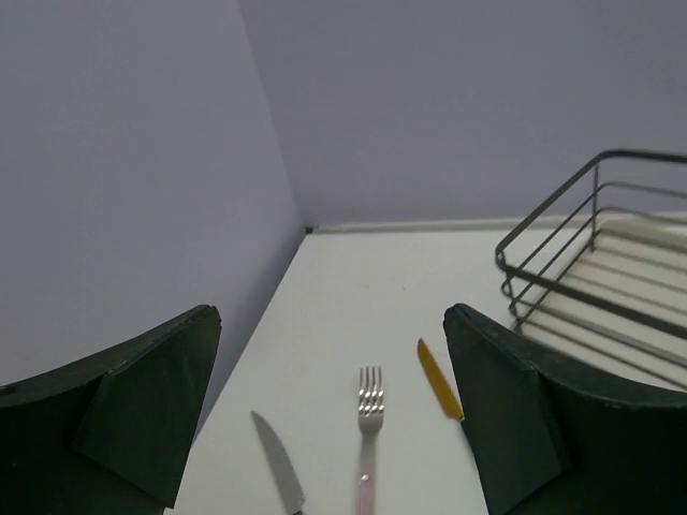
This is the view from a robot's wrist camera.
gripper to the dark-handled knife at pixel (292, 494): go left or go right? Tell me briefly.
Confirmed: left.

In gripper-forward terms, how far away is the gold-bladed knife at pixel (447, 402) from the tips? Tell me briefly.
Estimated 6 centimetres.

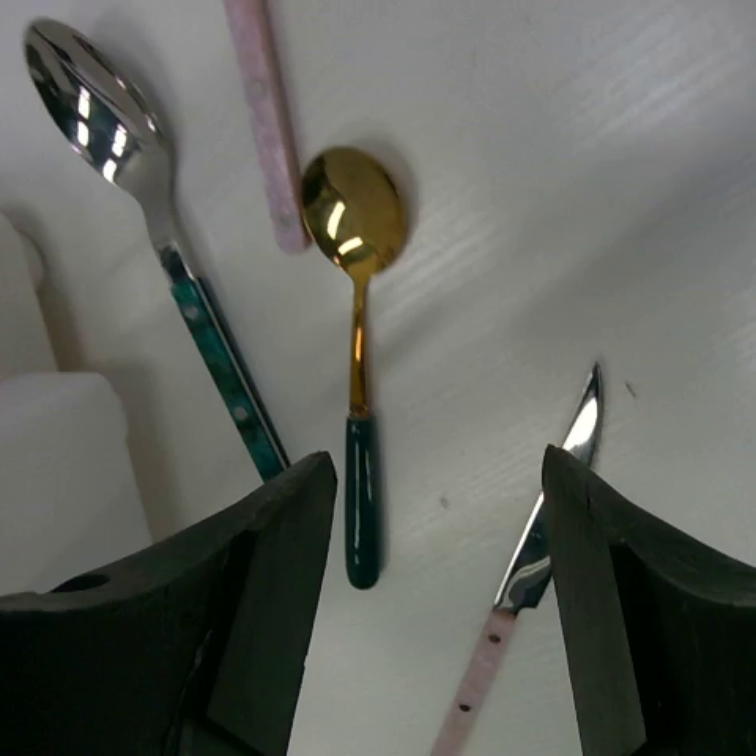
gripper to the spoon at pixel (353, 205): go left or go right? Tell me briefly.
Confirmed: left.

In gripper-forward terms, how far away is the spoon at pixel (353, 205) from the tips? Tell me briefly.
Estimated 10 centimetres.

